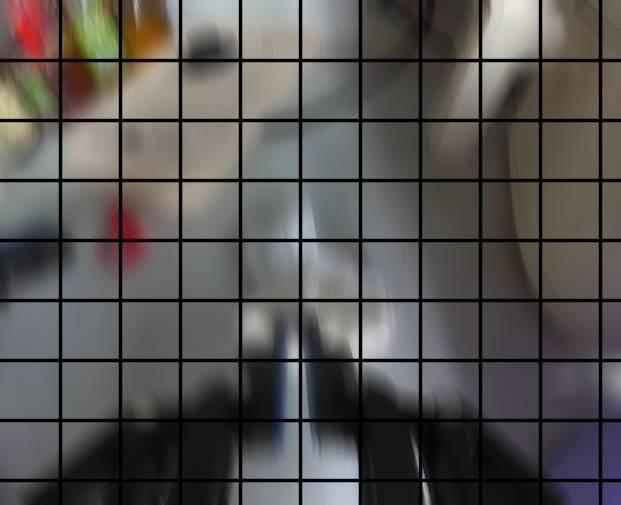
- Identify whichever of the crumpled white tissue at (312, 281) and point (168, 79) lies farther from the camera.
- Point (168, 79).
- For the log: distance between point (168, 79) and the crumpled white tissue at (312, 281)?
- 21.5 cm.
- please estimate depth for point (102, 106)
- 20.6 cm.
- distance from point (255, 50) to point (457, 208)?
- 20.5 cm.
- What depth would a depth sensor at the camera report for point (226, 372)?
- 14.0 cm.
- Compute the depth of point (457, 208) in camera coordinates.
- 17.4 cm.
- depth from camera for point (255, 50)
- 22.0 cm.
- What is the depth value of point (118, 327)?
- 15.0 cm.
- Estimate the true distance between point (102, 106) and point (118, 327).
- 19.7 cm.
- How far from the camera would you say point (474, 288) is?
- 15.2 cm.
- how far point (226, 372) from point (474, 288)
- 13.8 cm.
